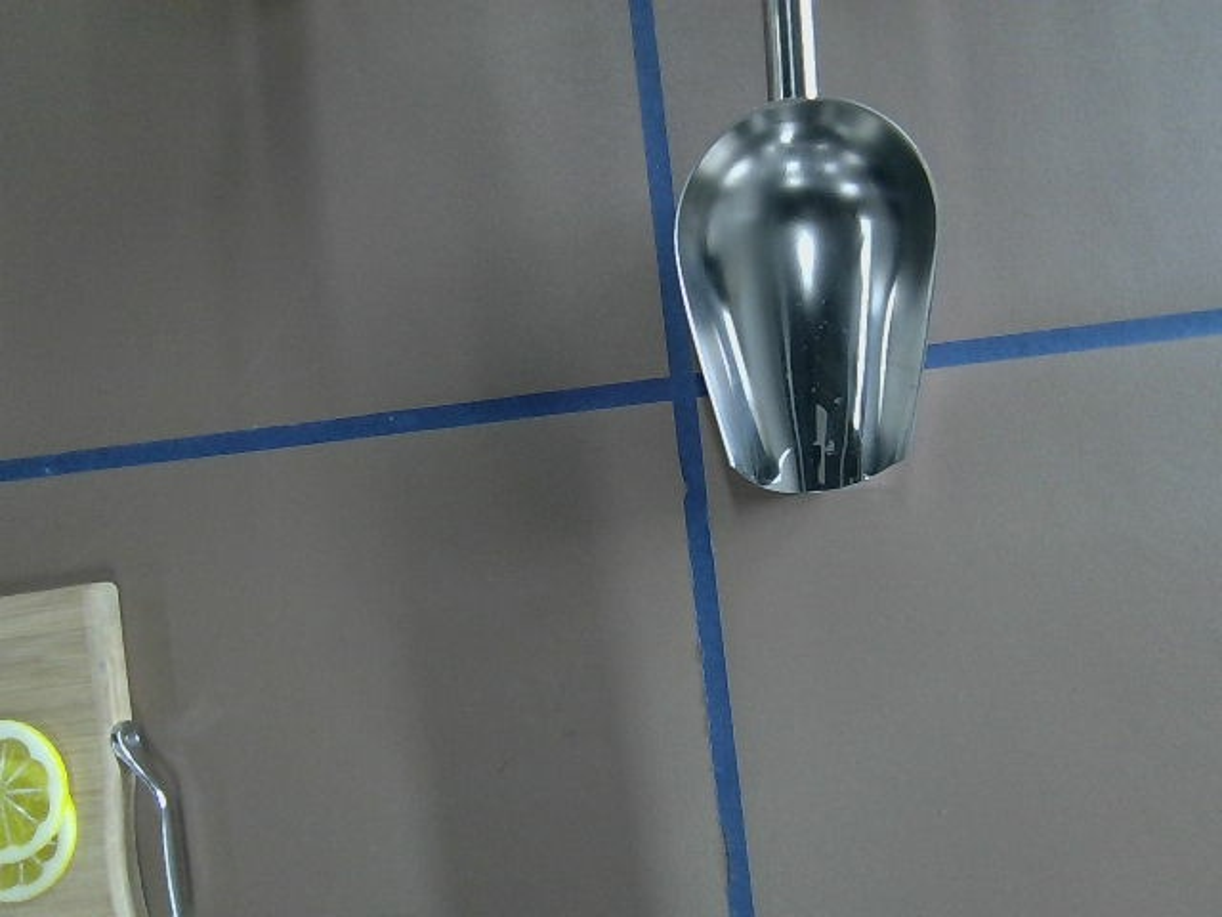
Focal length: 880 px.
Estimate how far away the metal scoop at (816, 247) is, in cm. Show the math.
Actual span ≈ 9.5 cm
Edges: (674, 247), (934, 247)
Apparent span = 934 - 674 = 260 px
Depth = focal length * actual span / apparent span = 880 * 9.5 / 260 = 32.2 cm
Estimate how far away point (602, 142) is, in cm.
38.0
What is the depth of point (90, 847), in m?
0.371
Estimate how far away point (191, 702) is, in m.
0.387
